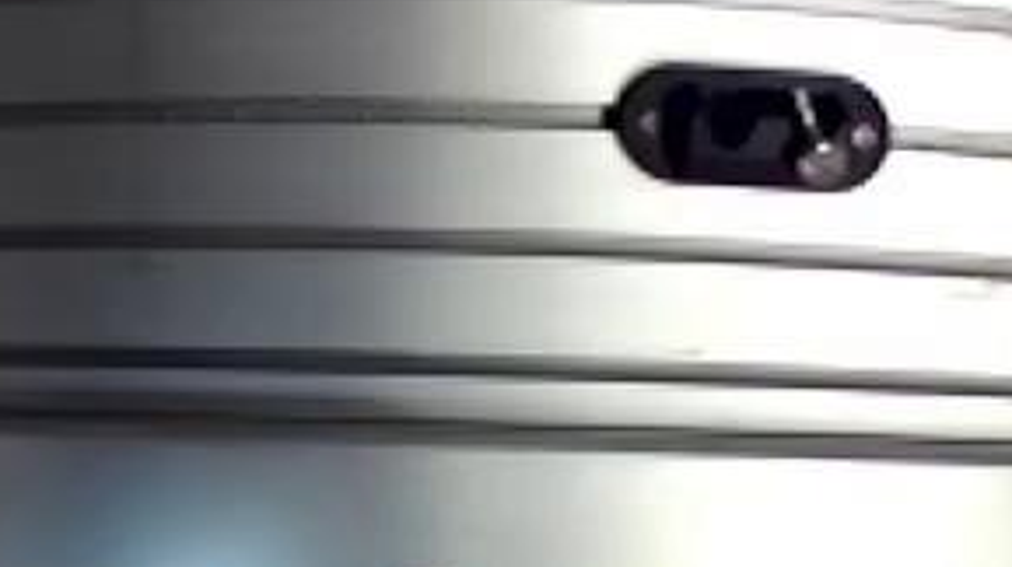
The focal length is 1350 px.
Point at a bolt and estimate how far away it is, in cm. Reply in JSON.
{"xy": [856, 134], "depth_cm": 48.9}
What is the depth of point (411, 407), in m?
0.54
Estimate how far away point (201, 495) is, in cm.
53.1
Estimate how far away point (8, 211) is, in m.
0.50
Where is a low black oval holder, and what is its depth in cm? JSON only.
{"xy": [754, 124], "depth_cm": 48.2}
